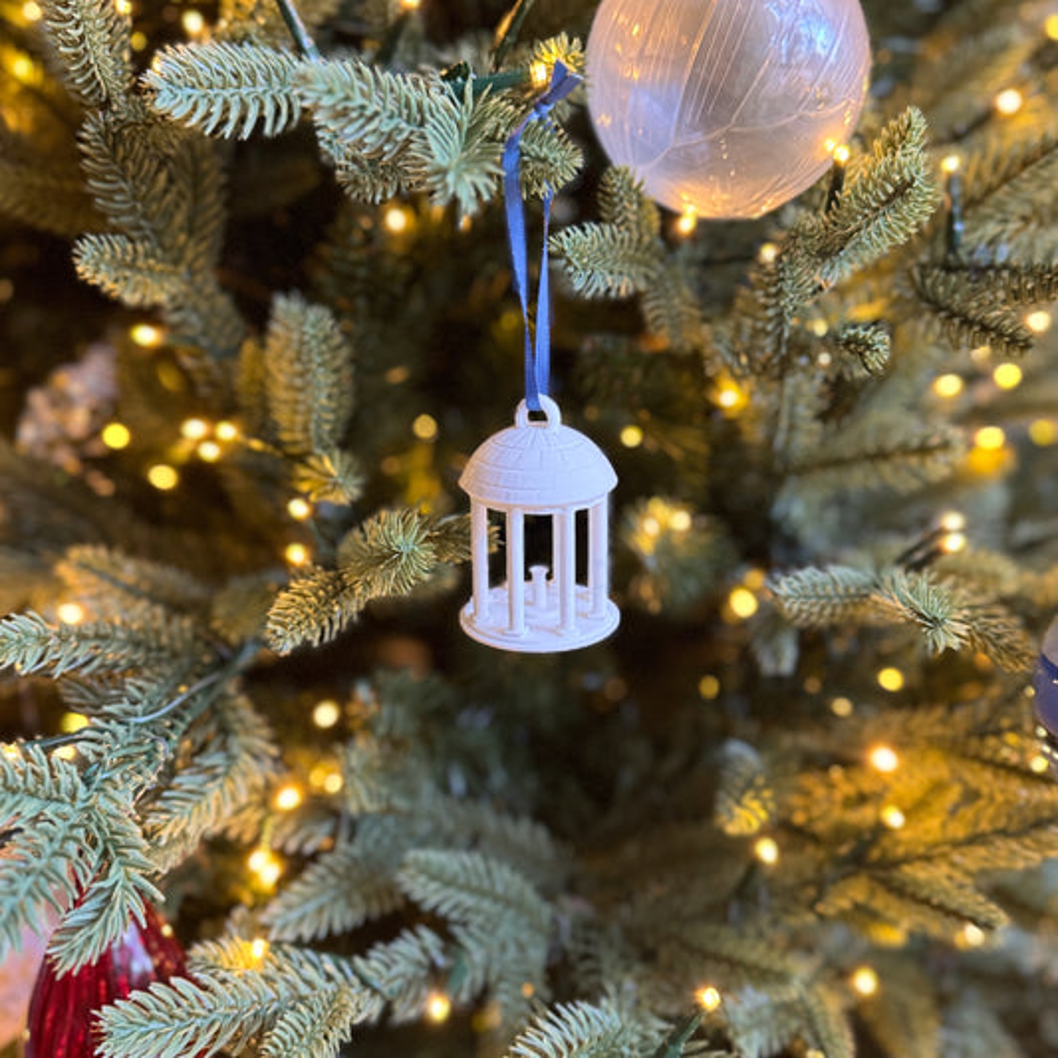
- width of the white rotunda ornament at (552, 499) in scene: 4 cm.
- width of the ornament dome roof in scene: 4 cm.
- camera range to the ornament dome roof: 37 cm.
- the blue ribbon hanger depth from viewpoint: 37 cm.
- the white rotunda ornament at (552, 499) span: 7 cm.
